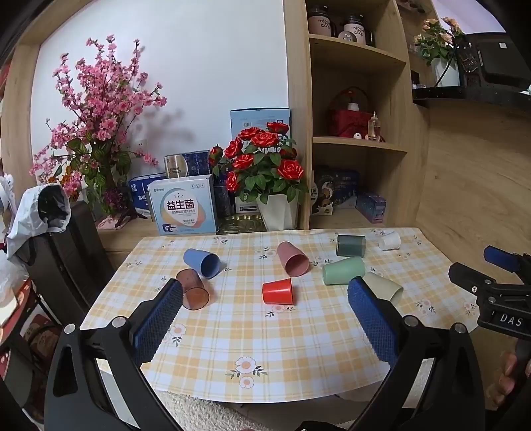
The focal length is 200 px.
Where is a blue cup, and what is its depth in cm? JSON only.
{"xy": [201, 262], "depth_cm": 52.0}
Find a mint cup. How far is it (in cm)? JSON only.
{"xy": [343, 270], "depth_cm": 48.7}
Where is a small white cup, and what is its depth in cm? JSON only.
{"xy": [389, 241], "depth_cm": 61.6}
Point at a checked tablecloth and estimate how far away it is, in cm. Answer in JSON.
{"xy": [232, 335], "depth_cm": 38.5}
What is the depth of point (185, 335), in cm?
37.6
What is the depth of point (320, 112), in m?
0.887
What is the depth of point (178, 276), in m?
0.476
